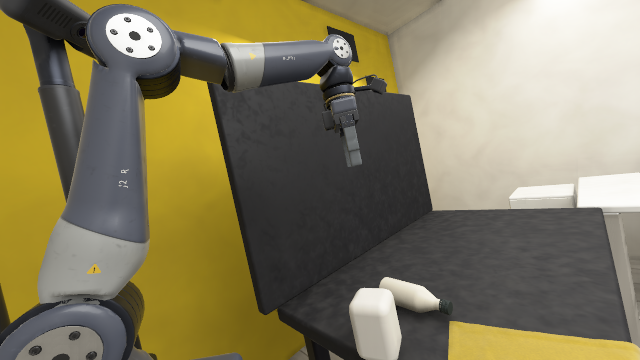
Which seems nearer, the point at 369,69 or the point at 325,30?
the point at 325,30

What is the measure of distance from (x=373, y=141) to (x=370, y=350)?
980 millimetres

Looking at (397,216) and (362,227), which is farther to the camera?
(397,216)

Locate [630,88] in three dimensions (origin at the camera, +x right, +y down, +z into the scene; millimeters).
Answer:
(2214, -653, 1704)

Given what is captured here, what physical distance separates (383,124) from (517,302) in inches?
39.26

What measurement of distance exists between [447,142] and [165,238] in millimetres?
2717

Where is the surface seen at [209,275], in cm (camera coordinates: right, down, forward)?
(-61.1, 52.8, 132.0)

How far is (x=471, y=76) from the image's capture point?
2377 millimetres

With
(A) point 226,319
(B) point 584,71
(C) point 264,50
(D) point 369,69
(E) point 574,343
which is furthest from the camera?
(D) point 369,69

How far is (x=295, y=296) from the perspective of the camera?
2.824ft

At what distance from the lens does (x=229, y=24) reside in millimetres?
1571

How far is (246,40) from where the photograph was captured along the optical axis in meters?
1.641

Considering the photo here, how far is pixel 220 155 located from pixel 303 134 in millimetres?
707

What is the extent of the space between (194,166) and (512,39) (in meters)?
2.778

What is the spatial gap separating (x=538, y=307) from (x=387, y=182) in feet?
2.700

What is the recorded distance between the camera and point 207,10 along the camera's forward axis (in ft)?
4.872

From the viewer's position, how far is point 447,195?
2747 mm

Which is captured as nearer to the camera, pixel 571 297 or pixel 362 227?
pixel 571 297

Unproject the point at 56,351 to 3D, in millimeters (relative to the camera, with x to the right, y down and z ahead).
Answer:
(-260, 170, 236)

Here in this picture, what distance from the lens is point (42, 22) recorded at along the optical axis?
0.379m

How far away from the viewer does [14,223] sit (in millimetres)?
901

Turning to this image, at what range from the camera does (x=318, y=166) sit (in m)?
1.002

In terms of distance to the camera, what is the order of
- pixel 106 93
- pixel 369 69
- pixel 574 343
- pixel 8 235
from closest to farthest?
pixel 106 93 < pixel 574 343 < pixel 8 235 < pixel 369 69
